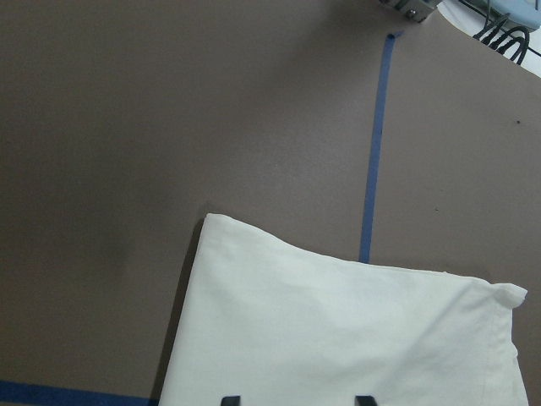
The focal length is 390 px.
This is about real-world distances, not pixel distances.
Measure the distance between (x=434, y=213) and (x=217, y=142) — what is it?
20.8 cm

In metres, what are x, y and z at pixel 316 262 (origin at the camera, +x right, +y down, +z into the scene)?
(0.034, 0.043, 0.296)

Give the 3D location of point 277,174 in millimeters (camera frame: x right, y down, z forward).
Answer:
(5, -23, 299)

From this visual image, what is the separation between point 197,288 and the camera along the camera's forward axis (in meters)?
0.254

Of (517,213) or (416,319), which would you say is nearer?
(416,319)

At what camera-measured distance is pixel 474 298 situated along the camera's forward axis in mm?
354

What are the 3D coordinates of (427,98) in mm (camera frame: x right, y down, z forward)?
(153, -105, 386)

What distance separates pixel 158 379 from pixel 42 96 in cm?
18.8

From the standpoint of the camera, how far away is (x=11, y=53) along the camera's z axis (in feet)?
0.792

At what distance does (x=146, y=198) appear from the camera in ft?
0.840

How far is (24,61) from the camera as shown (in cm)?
24.4

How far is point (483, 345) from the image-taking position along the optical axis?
0.345 m

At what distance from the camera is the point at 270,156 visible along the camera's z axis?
0.985 ft

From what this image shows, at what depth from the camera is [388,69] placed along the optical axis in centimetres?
37.1

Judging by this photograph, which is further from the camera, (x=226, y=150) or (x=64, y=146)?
(x=226, y=150)

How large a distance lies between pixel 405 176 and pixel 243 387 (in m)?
0.223

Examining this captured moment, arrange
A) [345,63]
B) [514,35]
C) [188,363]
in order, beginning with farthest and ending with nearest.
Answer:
[514,35] → [345,63] → [188,363]

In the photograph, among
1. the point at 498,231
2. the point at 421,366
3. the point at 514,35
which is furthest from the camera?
the point at 514,35

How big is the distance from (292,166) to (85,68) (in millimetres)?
159

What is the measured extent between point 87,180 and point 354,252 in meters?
0.201

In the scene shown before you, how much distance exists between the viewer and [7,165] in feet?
0.749

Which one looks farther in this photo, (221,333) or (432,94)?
(432,94)
